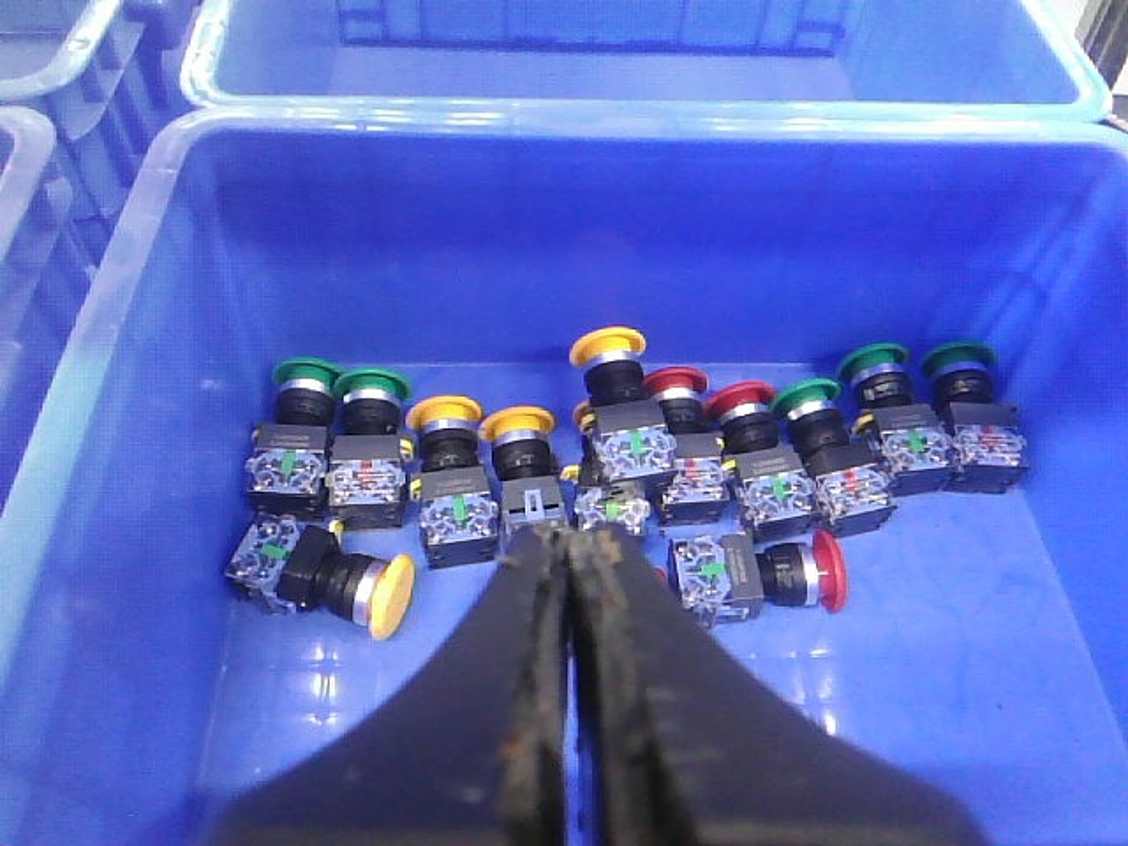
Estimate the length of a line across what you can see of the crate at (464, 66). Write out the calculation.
Actual size ≈ 42.4 cm
Edge pixels: (184, 66), (1091, 66)
Apparent size = 1091 − 184 = 907 px
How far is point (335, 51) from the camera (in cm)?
64.9
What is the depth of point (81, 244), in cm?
38.1
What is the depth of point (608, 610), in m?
0.089
